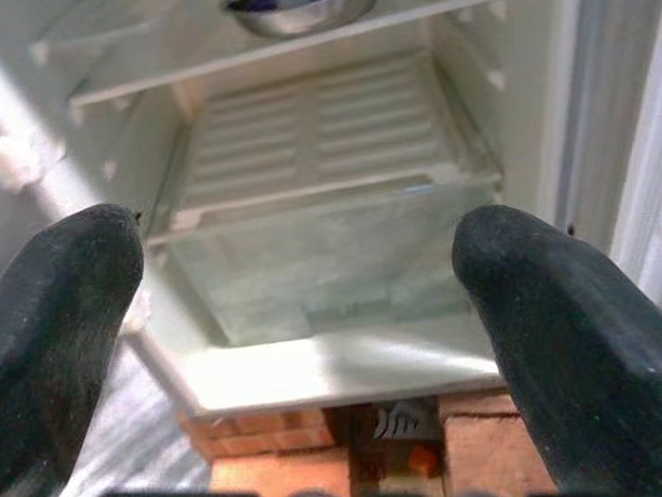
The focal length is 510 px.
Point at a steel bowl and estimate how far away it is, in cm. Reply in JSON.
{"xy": [302, 20], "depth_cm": 41.1}
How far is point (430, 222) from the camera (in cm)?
55.4
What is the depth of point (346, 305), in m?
0.662
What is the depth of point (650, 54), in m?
0.235
